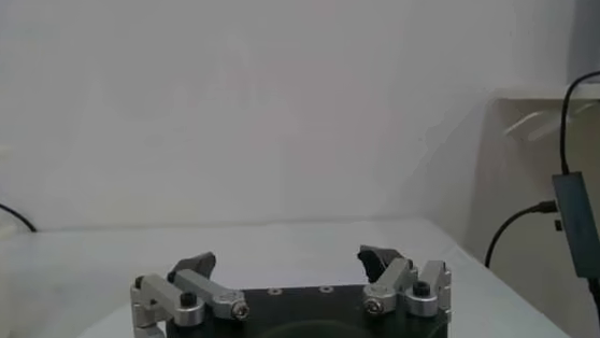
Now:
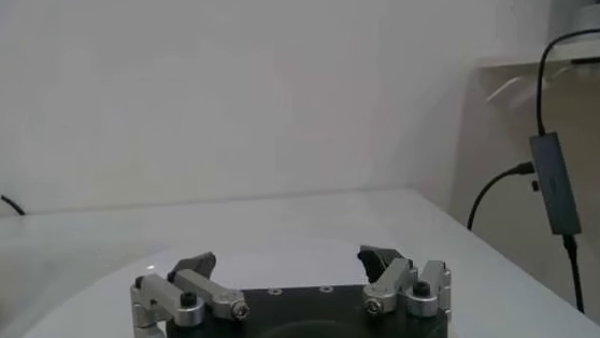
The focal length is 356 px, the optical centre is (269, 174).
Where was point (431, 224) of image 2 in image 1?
[448, 260]
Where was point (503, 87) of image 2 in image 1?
[523, 120]
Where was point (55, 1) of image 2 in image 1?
[77, 24]
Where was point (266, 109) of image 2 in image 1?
[280, 134]
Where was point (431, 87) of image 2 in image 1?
[448, 117]
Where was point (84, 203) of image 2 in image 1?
[95, 223]
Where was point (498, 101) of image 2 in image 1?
[517, 133]
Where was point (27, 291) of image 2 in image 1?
[37, 318]
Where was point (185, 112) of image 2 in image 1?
[200, 135]
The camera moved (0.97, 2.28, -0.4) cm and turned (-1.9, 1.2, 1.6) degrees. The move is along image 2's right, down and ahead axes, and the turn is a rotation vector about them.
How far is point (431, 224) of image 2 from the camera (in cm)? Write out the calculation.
In image 1: (448, 260)
Lens distortion: small
Corrected for the turn = (448, 260) rotated by (1.9, -1.2, -1.6) degrees = (440, 242)
Disparity in y = 242 − 224 = 18 px
Pixels from centre = 242 − 174 = 68 px
Depth = (focal length × move down − pixels from centre × move ahead) / disparity = (356 × 2.28 − 68 × (-0.4)) / 18 = (811.68 − (-27.2)) / 18 = 838.88 / 18 = 46.6 cm
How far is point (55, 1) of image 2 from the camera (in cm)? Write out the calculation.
In image 1: (77, 24)
Lens distortion: small
Corrected for the turn = (77, 24) rotated by (1.9, -1.2, -1.6) degrees = (60, 14)
Disparity in y = 14 − 1 = 13 px
Pixels from centre = 14 − 174 = -160 px
Depth = (focal length × move down − pixels from centre × move ahead) / disparity = (356 × 2.28 − (-160) × (-0.4)) / 13 = (811.68 − 64) / 13 = 747.68 / 13 = 57.5 cm
